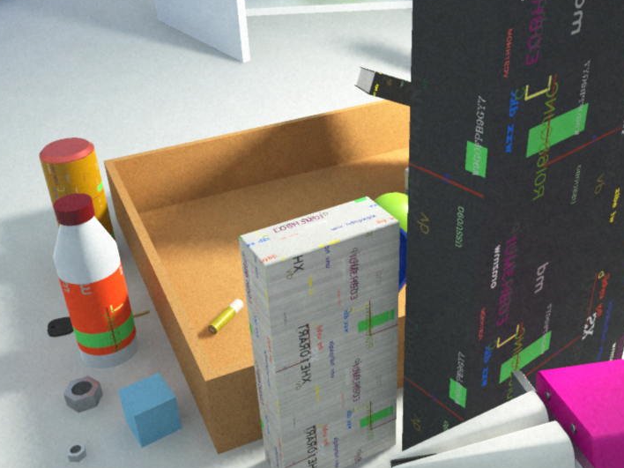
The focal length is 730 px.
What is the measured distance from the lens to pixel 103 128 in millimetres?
1096

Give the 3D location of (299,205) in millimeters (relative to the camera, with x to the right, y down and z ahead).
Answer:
(-15, -33, 859)

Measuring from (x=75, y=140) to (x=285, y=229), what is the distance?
0.374 meters

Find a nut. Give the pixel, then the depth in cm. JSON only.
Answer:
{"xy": [74, 449], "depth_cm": 55.5}

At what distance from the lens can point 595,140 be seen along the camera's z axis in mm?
420

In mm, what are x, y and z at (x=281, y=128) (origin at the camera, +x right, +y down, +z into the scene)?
(-37, -129, 887)

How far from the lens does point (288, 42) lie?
1413 mm

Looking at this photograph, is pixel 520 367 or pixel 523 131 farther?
pixel 520 367

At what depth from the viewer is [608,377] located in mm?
390

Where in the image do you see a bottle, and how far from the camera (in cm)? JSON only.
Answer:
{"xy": [92, 285], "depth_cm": 59.1}

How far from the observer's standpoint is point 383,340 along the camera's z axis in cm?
48.7

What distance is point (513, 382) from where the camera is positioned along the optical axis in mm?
437

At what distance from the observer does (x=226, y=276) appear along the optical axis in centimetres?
74.3

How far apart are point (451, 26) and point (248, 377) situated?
0.292 meters

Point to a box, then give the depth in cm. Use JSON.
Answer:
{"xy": [324, 338], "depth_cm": 45.9}

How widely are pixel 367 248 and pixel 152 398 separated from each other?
225 mm

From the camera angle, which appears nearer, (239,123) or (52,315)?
(52,315)

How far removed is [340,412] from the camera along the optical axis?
499 millimetres

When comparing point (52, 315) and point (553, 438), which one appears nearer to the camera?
point (553, 438)

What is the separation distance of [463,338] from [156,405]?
0.817 ft
